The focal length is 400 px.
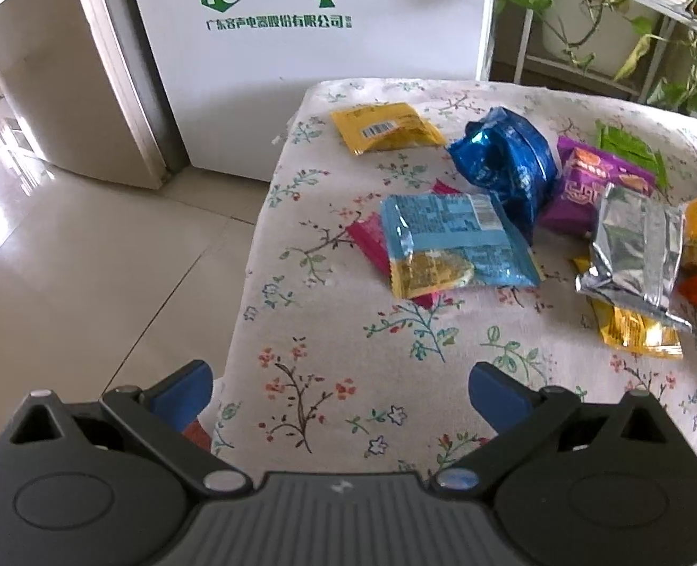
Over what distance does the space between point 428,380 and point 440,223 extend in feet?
0.274

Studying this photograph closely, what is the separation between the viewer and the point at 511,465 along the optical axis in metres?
0.062

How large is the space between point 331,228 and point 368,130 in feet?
0.341

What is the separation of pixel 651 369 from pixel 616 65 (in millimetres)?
610

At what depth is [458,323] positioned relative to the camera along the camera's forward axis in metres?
0.210

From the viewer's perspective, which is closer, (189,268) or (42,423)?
(42,423)

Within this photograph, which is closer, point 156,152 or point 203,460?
point 203,460

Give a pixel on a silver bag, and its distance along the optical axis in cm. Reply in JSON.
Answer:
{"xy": [636, 254], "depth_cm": 16.8}

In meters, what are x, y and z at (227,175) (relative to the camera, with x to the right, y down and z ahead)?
(-0.238, -0.211, 0.734)

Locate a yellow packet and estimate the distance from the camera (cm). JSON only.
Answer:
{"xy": [386, 128], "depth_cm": 29.8}

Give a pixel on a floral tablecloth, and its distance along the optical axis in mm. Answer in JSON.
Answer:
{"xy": [346, 355], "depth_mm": 203}

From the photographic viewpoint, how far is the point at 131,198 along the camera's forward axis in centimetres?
72.8

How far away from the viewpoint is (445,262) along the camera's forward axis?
196 mm

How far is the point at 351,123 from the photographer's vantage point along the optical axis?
1.033 feet

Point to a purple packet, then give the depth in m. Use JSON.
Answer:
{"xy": [591, 190], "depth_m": 0.224}

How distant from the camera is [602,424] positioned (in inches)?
2.94

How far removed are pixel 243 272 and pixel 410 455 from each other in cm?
48.4

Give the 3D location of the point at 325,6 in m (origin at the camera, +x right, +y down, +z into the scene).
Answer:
(-0.025, -0.320, 0.377)

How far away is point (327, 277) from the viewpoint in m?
0.232

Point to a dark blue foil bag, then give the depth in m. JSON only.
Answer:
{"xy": [506, 161], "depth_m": 0.222}

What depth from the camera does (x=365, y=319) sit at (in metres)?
0.214

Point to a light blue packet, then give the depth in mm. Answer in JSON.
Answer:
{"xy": [452, 243], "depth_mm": 202}
